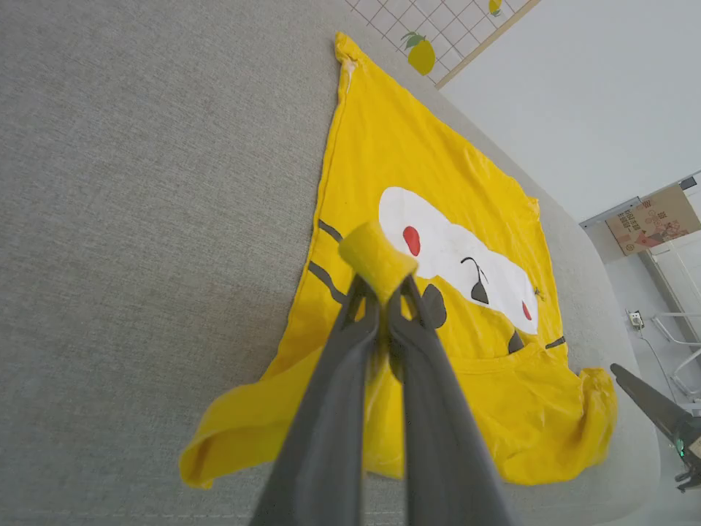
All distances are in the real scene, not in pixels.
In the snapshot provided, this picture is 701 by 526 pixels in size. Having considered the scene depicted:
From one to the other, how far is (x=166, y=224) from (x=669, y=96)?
1.567m

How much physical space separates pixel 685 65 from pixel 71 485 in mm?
1597

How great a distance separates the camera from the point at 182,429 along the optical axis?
0.548 feet

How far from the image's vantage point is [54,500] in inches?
5.42

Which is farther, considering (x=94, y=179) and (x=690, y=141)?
(x=690, y=141)

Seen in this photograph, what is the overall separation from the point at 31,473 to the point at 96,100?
0.550ft

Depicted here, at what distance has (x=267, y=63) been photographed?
0.257m

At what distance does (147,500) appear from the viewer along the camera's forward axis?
0.154 m

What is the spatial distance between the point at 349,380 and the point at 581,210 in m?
1.924

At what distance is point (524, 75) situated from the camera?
1073 mm

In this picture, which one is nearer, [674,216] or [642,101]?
[642,101]

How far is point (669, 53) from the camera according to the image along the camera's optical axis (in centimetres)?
96.7

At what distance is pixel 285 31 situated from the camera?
11.22 inches

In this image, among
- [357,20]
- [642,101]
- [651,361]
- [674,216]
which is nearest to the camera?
[357,20]

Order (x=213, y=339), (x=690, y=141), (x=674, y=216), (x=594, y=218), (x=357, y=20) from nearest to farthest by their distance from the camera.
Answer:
1. (x=213, y=339)
2. (x=357, y=20)
3. (x=690, y=141)
4. (x=594, y=218)
5. (x=674, y=216)

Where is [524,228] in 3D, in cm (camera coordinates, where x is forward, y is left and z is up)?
(43.2, -21.7, 4.4)

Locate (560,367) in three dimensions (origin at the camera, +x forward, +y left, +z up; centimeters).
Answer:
(33.7, -20.4, -10.2)

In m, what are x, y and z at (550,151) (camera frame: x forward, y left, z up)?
(1.334, -0.782, 0.437)

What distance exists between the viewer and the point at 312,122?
26.4 cm

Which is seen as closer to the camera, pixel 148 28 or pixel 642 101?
pixel 148 28

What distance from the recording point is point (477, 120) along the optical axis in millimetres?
1240

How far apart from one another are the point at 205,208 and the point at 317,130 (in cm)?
11.1

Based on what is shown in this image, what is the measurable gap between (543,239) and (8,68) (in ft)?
1.662
